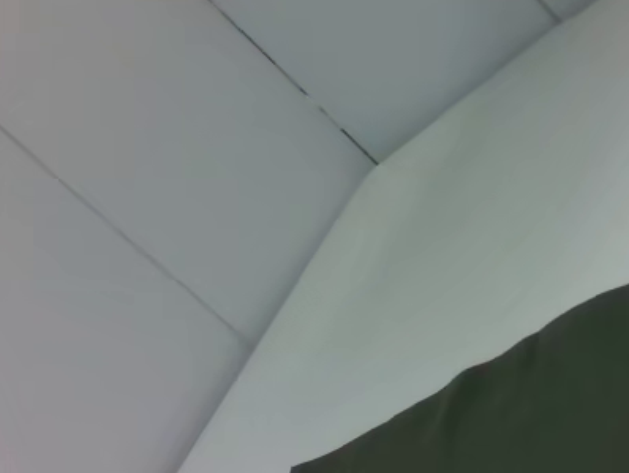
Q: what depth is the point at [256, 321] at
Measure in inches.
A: Close to 49.0 in.
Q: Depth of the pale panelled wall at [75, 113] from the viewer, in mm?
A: About 1187 mm from the camera.
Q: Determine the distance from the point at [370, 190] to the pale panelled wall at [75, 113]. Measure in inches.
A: I get 16.8 in.
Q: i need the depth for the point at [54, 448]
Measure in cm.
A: The camera is 103.7 cm from the point at [54, 448].
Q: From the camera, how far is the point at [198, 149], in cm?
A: 127.8 cm.
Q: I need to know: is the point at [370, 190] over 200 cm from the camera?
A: No
